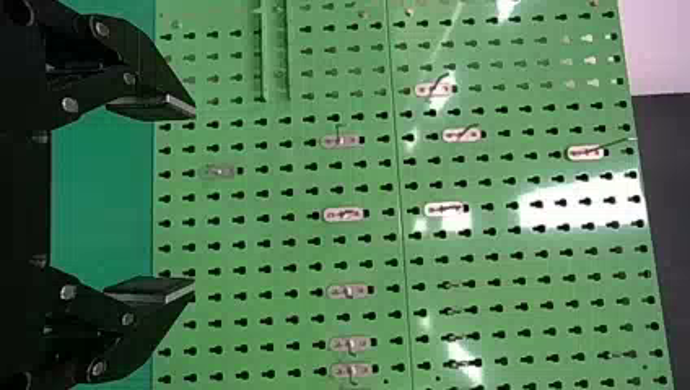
What distance separates point (524, 130) from the camera, in millimeters?
Answer:
That's 805 mm.
Checking: how far is point (612, 153) from my camera right now, in millimeters?
Answer:
That's 783 mm.
What distance is point (611, 21) from the camera at, in millimeters?
Answer:
Maybe 815 mm.
I want to know how far point (568, 44) is from the camera. Give it in millimeters.
Answer:
Depth: 810 mm.
Estimate the distance between the camera and point (324, 38). Give it in millimeters.
Answer:
Around 812 mm.
Does point (305, 73) lie beyond 560 mm of the camera?
Answer:
yep
How far apart, point to point, are point (531, 343) and point (612, 153), in millimeters?
Answer:
Best guess: 462 mm.
